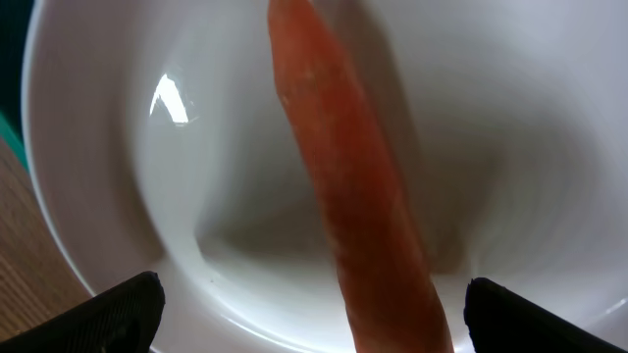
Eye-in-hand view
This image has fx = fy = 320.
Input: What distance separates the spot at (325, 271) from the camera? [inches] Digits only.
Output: 4.5
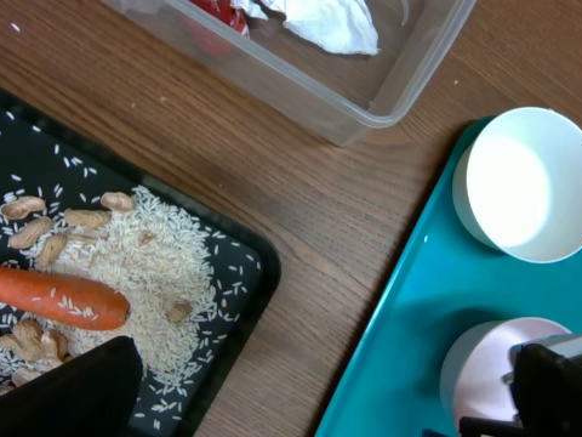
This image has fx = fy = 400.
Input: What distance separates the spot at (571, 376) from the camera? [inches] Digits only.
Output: 2.8
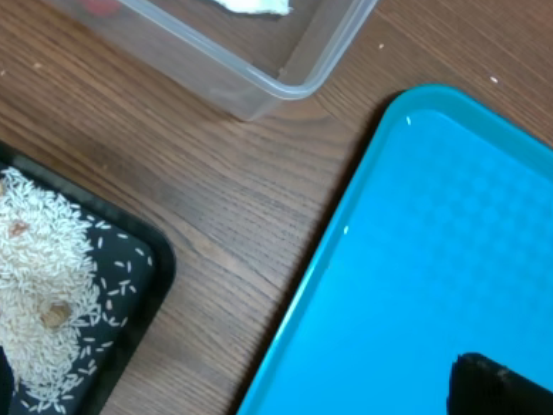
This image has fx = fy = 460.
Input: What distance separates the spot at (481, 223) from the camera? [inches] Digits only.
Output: 14.5
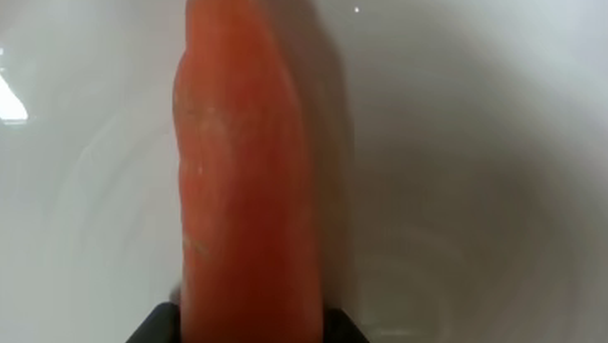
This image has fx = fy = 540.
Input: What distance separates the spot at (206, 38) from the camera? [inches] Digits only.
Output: 2.7
